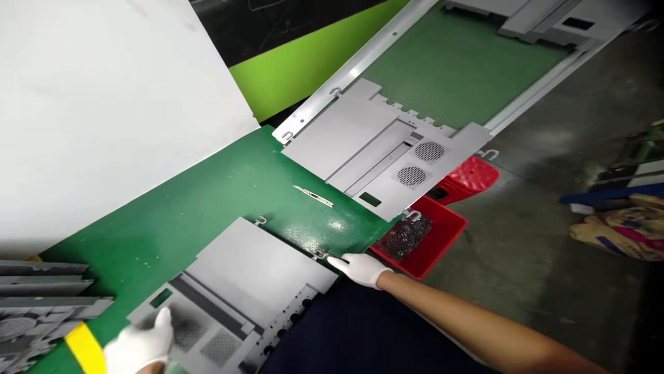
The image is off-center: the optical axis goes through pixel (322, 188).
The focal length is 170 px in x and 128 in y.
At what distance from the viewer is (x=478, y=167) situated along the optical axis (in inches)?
38.74

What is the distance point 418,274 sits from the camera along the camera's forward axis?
99.3 centimetres

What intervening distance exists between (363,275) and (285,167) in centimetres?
50.2

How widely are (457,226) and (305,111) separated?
1342 millimetres

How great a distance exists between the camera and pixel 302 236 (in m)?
0.530

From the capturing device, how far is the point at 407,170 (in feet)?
1.359

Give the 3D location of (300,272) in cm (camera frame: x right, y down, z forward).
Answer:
(-5.9, 30.1, 44.3)

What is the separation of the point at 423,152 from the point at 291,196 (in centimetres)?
42.9

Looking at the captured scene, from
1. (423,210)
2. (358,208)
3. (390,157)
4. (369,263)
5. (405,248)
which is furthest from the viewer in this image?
(423,210)

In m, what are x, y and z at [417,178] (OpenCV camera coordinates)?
(0.236, -0.033, 0.409)

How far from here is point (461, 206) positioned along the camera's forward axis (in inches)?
56.11

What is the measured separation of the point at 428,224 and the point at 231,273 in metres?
1.403

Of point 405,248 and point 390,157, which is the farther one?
point 405,248

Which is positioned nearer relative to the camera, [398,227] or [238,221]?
[238,221]

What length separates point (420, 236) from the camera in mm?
1263

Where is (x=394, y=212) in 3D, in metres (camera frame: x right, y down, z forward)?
(0.179, 0.081, 0.408)

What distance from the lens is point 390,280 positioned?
337 mm

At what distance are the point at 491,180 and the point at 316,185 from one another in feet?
3.542

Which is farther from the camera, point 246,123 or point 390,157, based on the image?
point 246,123

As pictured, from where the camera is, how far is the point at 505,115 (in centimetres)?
41.0

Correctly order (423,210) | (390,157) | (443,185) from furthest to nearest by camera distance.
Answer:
(423,210), (443,185), (390,157)

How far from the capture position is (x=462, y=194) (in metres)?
0.988

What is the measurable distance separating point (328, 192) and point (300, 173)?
0.147 meters
